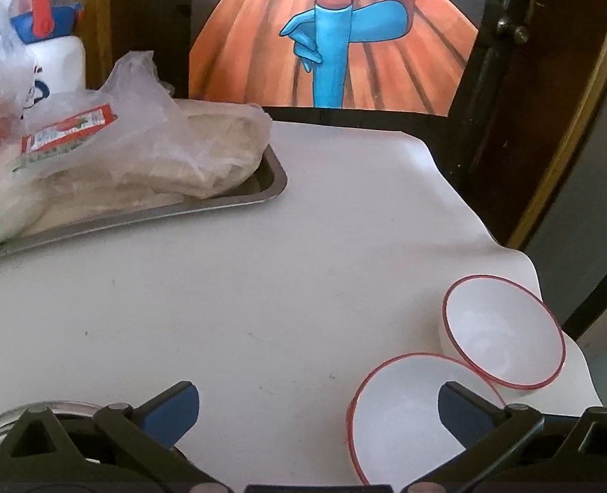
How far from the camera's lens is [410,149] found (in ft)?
1.439

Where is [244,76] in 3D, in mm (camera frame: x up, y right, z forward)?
(325, -111, 647)

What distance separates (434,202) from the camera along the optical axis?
1.180ft

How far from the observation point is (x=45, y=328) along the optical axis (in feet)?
0.642

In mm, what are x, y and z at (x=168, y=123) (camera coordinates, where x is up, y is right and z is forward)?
(99, -106, 270)

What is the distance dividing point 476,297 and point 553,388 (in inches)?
3.69

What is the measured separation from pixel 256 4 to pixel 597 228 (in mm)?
803

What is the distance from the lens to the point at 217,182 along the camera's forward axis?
0.945 feet

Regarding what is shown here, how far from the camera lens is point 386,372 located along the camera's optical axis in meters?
0.170

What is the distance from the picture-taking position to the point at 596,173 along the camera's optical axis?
61.1 centimetres

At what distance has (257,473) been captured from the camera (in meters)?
0.155

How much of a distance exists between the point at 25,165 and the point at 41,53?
0.395ft

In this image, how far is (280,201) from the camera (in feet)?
1.052

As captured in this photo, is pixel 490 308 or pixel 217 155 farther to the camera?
pixel 217 155

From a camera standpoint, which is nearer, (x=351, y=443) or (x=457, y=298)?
(x=351, y=443)

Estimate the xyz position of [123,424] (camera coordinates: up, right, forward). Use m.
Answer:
(-0.045, -0.048, 0.082)

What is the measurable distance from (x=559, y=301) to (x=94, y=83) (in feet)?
3.200

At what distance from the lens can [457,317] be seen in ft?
0.712

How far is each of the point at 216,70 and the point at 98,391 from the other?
607 millimetres

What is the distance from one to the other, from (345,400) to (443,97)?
2.676ft

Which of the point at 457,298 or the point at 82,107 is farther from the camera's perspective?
the point at 82,107

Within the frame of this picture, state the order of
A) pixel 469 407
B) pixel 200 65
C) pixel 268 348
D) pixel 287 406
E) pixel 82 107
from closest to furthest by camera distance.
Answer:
pixel 469 407, pixel 287 406, pixel 268 348, pixel 82 107, pixel 200 65

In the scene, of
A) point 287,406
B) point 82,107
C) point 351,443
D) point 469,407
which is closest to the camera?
point 469,407
